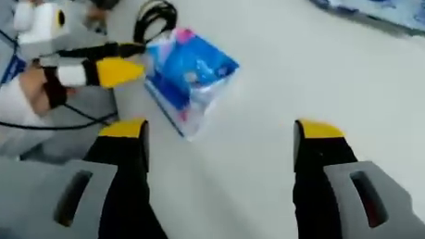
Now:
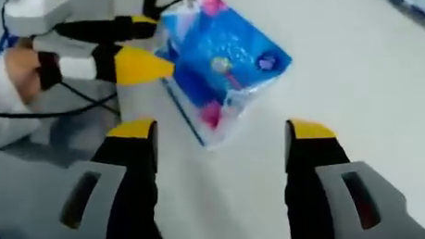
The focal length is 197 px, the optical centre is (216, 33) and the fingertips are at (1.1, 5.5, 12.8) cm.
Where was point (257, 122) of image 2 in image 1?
[222, 114]
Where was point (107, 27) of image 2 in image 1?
[99, 51]
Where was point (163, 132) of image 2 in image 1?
[153, 132]
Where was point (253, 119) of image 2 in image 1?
[219, 112]
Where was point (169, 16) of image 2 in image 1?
[153, 47]
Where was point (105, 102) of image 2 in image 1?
[105, 119]
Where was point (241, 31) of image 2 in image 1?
[205, 52]
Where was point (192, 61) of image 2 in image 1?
[170, 77]
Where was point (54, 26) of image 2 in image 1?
[57, 51]
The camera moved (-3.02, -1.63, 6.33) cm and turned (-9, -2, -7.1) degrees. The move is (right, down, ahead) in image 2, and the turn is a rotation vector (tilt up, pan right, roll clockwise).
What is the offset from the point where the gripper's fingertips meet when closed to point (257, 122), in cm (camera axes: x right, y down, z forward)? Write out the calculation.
In image 1: (222, 114)
Lens distortion: large, but it has little effect on this depth
With the camera's turn undone = (222, 114) rotated by (9, 2, 7.1) degrees = (221, 80)
Shift in y = 80 - 122 = -42 px
Pixels from centre = 80 - 33 = 47 px
Depth = (focal length * move down - pixels from centre * move ahead) / shift = (197 * (-1.63) - 47 * 6.33) / (-42) = (-321.11 - 297.51) / (-42) = -618.62 / (-42) = 14.7 cm
Right of the camera ~ 3.4 cm
Down from the camera ~ 7.3 cm
Offset = (right, down, depth) - fingertips = (3.4, 7.3, 14.7) - (1.1, 5.5, 12.8) = (2.3, 1.8, 1.9) cm
If I closed now, would that point be between the fingertips? no
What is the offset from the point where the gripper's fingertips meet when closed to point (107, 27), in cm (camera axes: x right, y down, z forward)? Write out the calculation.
In image 1: (99, 51)
Lens distortion: too large to triangulate
Depth ~ 18.8 cm
Right of the camera ~ -11.6 cm
Down from the camera ~ -0.6 cm
Offset = (right, down, depth) - fingertips = (-11.6, -0.6, 18.8) - (1.1, 5.5, 12.8) = (-12.7, -6.1, 6.0) cm
If I closed now, would that point be between the fingertips? no
